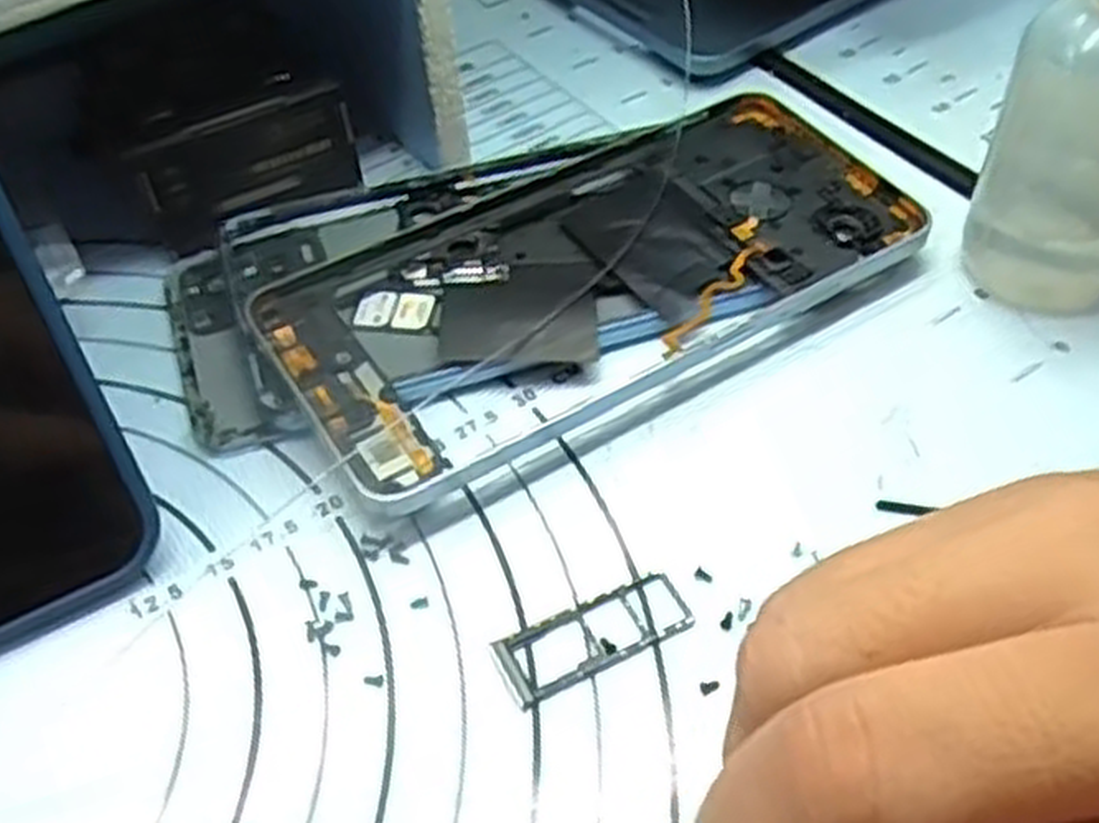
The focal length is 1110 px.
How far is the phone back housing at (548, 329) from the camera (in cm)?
28.5
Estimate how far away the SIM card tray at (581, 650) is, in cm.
22.0
